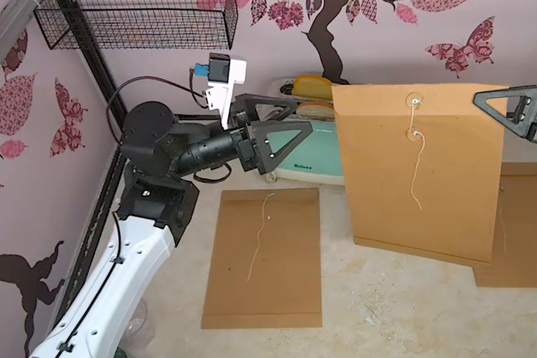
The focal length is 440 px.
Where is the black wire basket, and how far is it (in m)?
(188, 1), 0.951 m
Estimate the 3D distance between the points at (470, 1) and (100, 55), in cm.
90.6
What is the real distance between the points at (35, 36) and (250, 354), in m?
0.74
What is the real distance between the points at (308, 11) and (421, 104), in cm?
54.5
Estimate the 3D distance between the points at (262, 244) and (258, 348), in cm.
22.4
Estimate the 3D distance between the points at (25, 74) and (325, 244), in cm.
70.7
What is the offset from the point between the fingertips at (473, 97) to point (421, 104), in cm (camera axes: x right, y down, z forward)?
-6.3, 0.7, 2.3
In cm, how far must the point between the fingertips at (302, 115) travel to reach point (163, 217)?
22.6
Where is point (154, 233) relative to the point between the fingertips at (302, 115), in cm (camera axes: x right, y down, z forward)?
-16.9, 14.6, -10.2
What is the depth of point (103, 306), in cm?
44.6
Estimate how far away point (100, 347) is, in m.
0.43
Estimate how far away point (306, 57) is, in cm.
111.2
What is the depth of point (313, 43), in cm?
111.2
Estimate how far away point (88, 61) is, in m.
1.07
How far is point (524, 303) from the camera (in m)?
0.90
